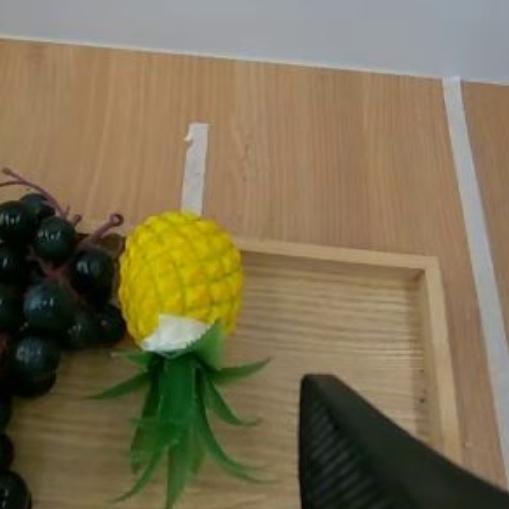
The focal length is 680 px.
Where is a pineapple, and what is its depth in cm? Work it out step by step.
Location: (182, 276)
Edges: (144, 223), (201, 460)
Apparent size = √((201 - 144)² + (460 - 223)²) = 244 px
Physical size ≈ 10.7 cm
Depth = focal length × physical size / apparent size = 680 × 10.7 / 244 = 29.8 cm
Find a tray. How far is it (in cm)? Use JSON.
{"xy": [361, 321], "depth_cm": 34.6}
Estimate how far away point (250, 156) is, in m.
0.41
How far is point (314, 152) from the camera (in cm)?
41.3
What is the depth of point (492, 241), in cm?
38.4
